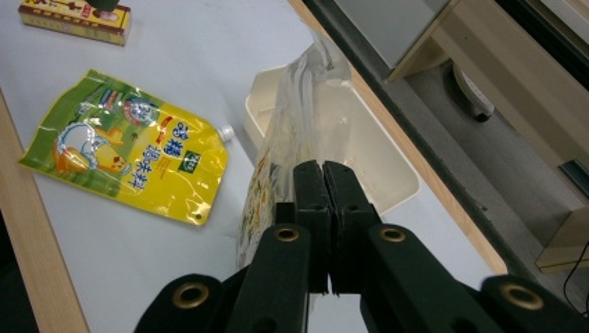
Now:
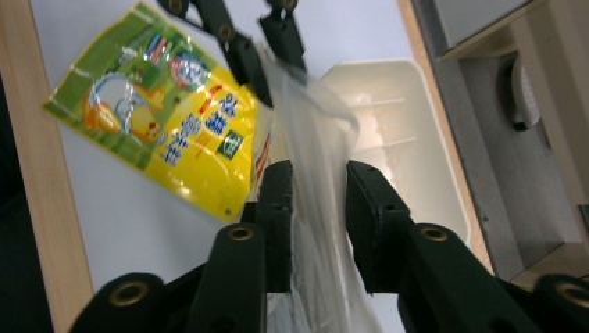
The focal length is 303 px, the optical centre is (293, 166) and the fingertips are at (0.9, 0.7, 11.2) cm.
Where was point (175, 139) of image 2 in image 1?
[139, 167]
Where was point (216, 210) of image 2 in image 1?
[187, 217]
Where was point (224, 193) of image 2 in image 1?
[192, 202]
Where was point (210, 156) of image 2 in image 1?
[173, 174]
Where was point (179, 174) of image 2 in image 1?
[148, 194]
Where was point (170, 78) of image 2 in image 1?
[125, 118]
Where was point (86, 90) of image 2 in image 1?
[54, 141]
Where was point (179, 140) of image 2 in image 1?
[143, 167]
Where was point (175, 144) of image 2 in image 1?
[140, 171]
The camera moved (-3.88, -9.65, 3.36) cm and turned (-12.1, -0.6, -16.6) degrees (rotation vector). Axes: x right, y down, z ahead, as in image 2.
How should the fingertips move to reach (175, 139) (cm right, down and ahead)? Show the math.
Same point in image 1: (139, 167)
Lens distortion: small
Without the rotation = (139, 167) rotated by (12.1, 0.6, 16.6) degrees = (153, 58)
Parallax in y = 58 - 139 = -81 px
Pixels from centre = 58 - 166 = -108 px
Depth = (focal length * move down - pixels from centre * move ahead) / parallax = (303 * (-9.65) - (-108) * 3.36) / (-81) = (-2923.95 - (-362.88)) / (-81) = -2561.07 / (-81) = 31.6 cm
Right of the camera = (x - centre x) * depth / focal length = (175 - 293) * 31.6 / 303 = -12.3 cm
Down from the camera = (y - centre y) * depth / focal length = (139 - 166) * 31.6 / 303 = -2.8 cm
Offset = (right, down, depth) - fingertips = (-12.3, -2.8, 31.6) - (0.9, 0.7, 11.2) = (-13.2, -3.5, 20.4) cm
Is that point where the fingertips would close? no
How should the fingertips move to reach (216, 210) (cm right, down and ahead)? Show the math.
Same point in image 1: (187, 217)
Lens distortion: small
Without the rotation = (187, 217) rotated by (12.1, 0.6, 16.6) degrees = (190, 122)
Parallax in y = 122 - 210 = -88 px
Pixels from centre = 122 - 166 = -44 px
Depth = (focal length * move down - pixels from centre * move ahead) / parallax = (303 * (-9.65) - (-44) * 3.36) / (-88) = (-2923.95 - (-147.84)) / (-88) = -2776.11 / (-88) = 31.5 cm
Right of the camera = (x - centre x) * depth / focal length = (216 - 293) * 31.5 / 303 = -8.0 cm
Down from the camera = (y - centre y) * depth / focal length = (210 - 166) * 31.5 / 303 = 4.6 cm
Offset = (right, down, depth) - fingertips = (-8.0, 4.6, 31.5) - (0.9, 0.7, 11.2) = (-8.9, 3.9, 20.3) cm
Is that point where the fingertips would close? no
